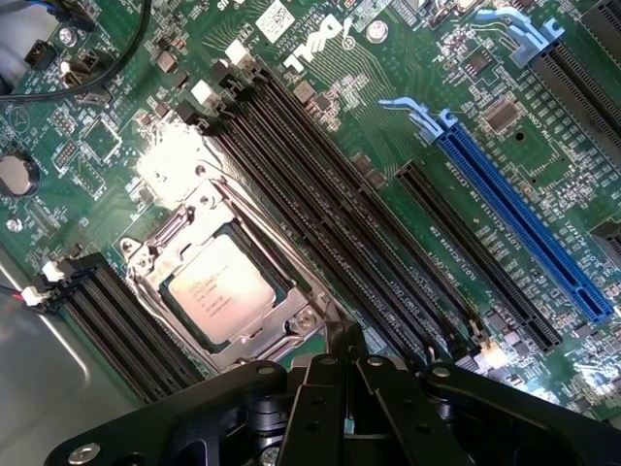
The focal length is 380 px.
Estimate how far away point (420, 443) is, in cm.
7.3
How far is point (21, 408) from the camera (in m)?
0.17
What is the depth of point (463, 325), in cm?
15.4
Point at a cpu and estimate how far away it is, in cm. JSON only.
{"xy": [215, 288], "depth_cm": 17.4}
